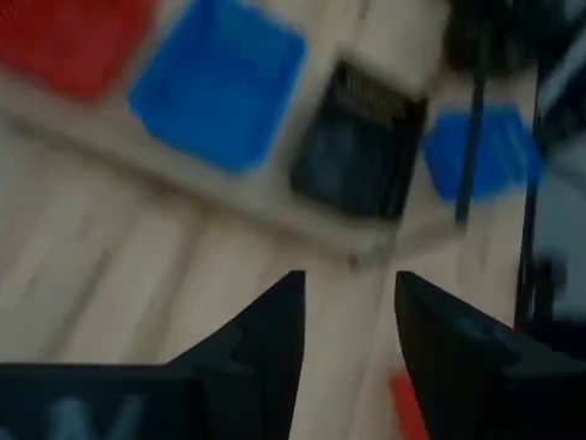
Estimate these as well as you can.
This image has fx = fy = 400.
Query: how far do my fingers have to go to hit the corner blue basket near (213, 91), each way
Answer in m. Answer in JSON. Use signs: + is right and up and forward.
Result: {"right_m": -0.117, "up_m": 0.046, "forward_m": 0.313}
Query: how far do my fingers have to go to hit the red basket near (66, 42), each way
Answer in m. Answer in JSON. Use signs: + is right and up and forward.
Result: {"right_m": -0.238, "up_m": 0.089, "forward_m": 0.287}
